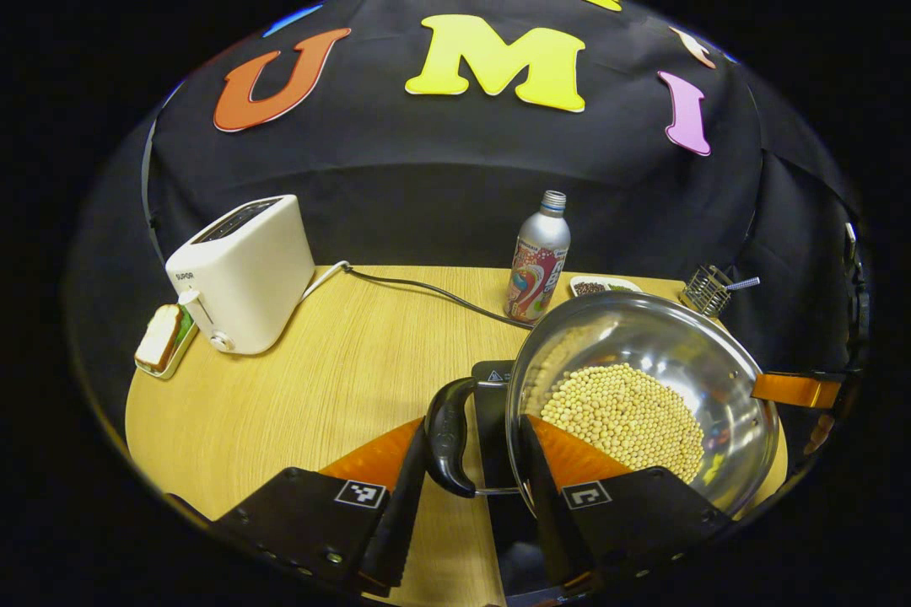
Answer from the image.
range to the black side handle near (445, 420) (cm)	12.6
true width of the small bottle near (542, 243) (cm)	5.6
est. distance the black side handle near (445, 420) to the small bottle near (542, 243) (cm)	21.8
range to the small bottle near (542, 243) (cm)	27.0
